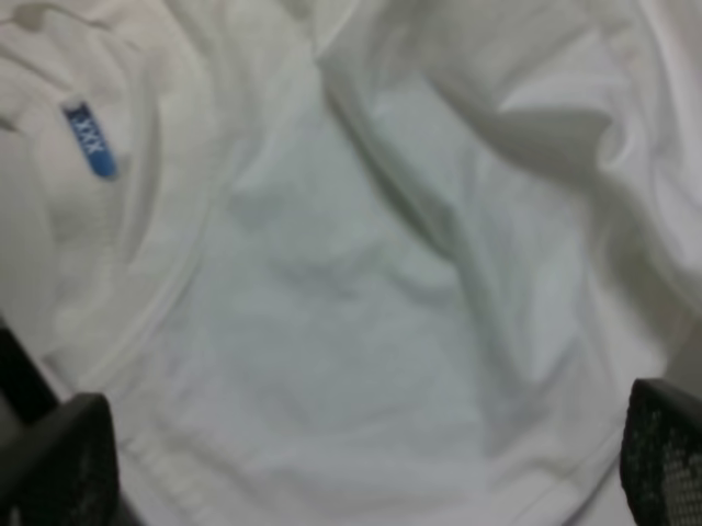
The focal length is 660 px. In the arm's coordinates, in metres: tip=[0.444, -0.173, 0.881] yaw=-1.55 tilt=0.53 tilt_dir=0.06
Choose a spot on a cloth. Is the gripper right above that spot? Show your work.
Cloth: at (374, 276)
Spot straight below the gripper: (368, 395)
Gap right in the picture: about 0.004 m
Gap up in the picture: about 0.048 m
Picture right, in the arm's axes = (cos(yaw), sin(yaw)) = (cos(-1.55), sin(-1.55)) = (0.021, -1.000)
Picture up, in the arm's axes = (-sin(yaw), cos(yaw)) = (1.000, 0.021)
Move = gap right * picture right + gap up * picture up = 0.004 * (0.021, -1.000) + 0.048 * (1.000, 0.021) = (0.048, -0.003) m
Goal = tip + move = (0.444, -0.173) + (0.048, -0.003) = (0.492, -0.176) m
Length of the move = sqrt(0.048^2 + (-0.003)^2) = 0.048 m
Lined up (within 0.02 m)? 0.048 >= 0.02, so no
